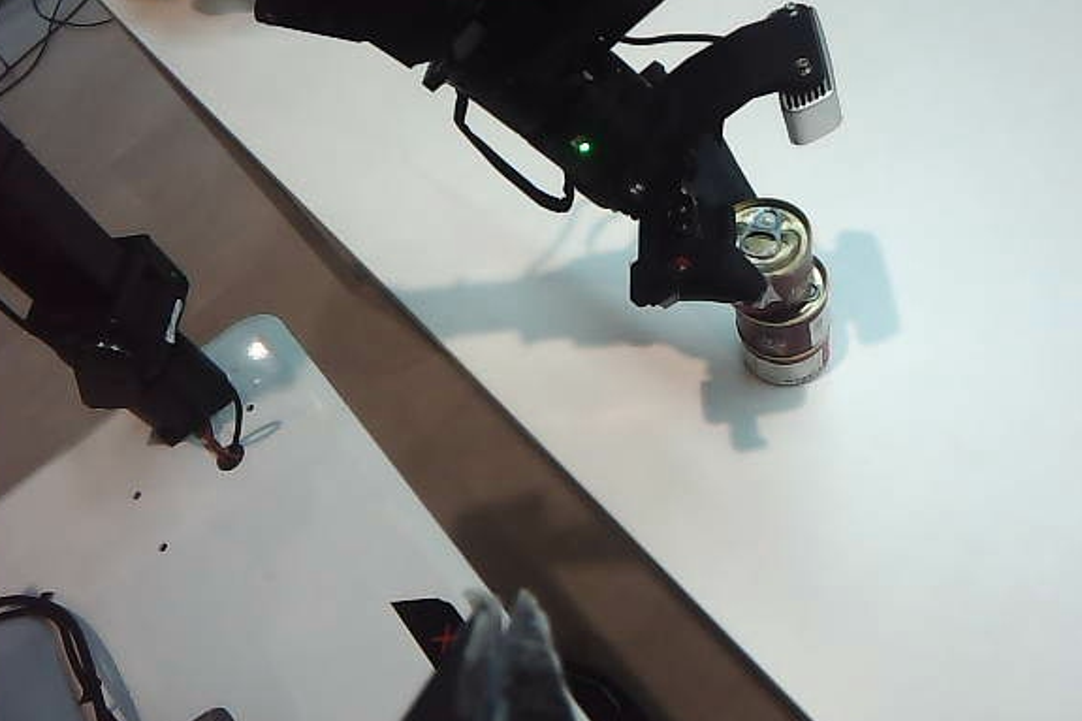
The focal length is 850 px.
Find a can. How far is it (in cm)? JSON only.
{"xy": [772, 228], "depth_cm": 44.4}
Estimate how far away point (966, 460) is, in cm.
47.1
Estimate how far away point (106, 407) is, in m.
0.560
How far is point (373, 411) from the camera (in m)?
1.575
